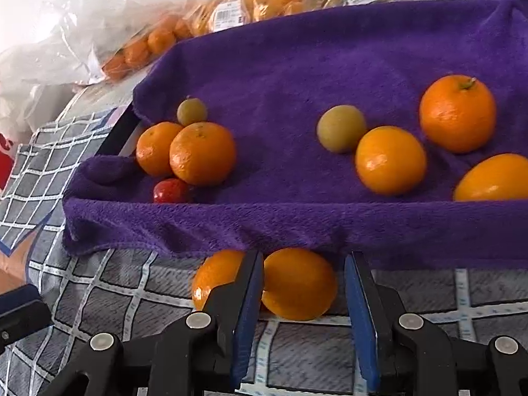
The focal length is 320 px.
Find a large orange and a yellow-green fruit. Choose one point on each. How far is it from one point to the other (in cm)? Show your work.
Large orange: pixel (202, 154), depth ~ 17.6 cm
Yellow-green fruit: pixel (341, 126), depth ~ 17.2 cm
Gap across the image ~ 7.9 cm
Depth gap = 17.6 - 17.2 = 0.4 cm
Distance = sqrt(gap across the image**2 + depth gap**2) = sqrt(7.9**2 + 0.4**2) = 7.9 cm
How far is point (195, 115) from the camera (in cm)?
22.9
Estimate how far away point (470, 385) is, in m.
0.06
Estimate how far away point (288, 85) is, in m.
0.24
